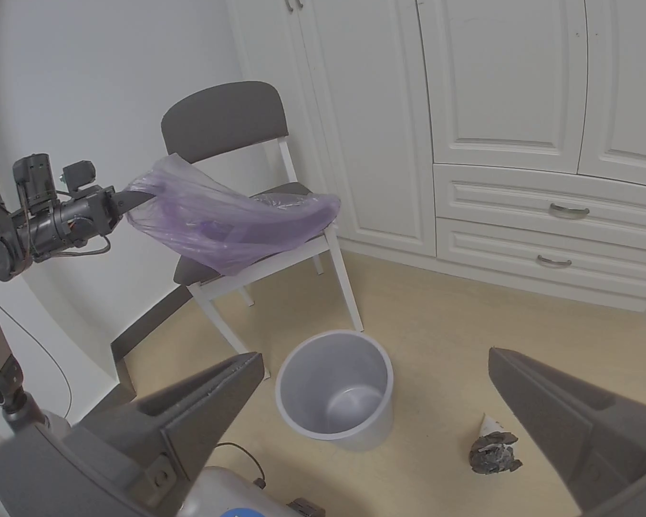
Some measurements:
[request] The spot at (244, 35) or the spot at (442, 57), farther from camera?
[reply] spot at (244, 35)
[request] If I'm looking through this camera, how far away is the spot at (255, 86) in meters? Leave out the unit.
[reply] 0.667
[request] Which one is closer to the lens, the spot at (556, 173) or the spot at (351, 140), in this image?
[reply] spot at (556, 173)
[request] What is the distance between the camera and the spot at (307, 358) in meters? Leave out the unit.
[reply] 0.545
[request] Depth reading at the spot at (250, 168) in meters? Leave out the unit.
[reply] 1.313
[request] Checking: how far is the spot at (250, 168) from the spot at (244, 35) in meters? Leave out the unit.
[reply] 0.675
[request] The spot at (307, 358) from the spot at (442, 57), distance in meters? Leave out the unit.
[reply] 0.788
